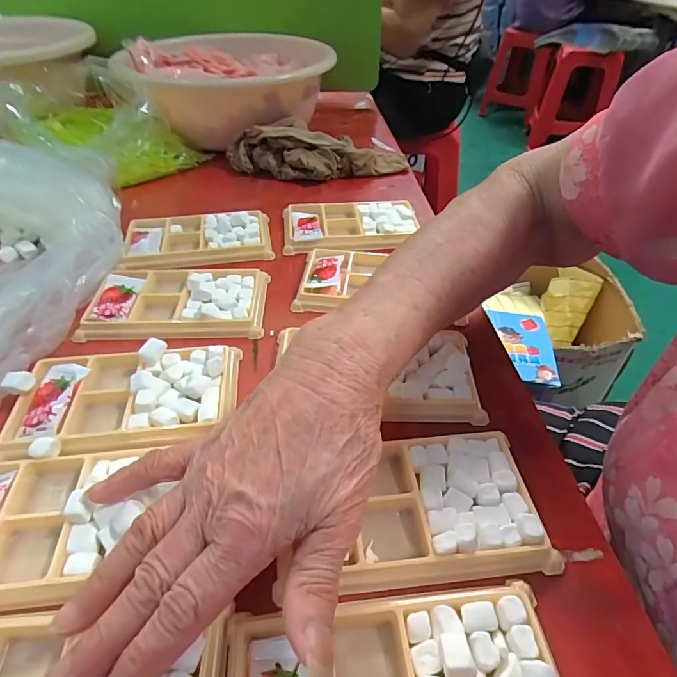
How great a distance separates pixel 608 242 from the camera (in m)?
0.28

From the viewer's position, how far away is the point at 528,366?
28.18 inches

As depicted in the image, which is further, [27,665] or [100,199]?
[100,199]

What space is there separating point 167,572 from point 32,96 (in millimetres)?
598

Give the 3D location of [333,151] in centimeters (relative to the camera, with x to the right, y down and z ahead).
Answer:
(-0.6, -21.7, 52.8)

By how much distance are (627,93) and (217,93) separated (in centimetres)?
41.5

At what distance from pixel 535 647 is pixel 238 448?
148mm

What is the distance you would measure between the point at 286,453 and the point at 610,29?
2.75m

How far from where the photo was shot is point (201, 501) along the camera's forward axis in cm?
19.0

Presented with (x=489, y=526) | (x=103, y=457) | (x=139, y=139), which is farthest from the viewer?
(x=139, y=139)

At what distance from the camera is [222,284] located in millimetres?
368

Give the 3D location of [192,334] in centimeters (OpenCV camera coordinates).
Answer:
(-11.0, -0.3, 34.1)

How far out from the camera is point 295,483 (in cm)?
18.2

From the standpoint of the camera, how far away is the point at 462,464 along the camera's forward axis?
0.25 meters

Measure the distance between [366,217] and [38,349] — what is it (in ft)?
0.99

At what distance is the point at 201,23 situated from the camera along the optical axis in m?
0.69

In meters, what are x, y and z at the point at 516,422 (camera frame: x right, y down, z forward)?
(0.112, 0.053, 0.285)

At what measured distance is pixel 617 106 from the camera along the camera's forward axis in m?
0.23

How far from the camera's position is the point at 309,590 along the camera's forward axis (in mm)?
171

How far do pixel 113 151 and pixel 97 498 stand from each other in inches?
16.99

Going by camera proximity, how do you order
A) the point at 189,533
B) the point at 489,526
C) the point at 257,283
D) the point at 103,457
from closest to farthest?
the point at 189,533, the point at 489,526, the point at 103,457, the point at 257,283

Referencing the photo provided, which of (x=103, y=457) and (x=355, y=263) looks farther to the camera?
(x=355, y=263)
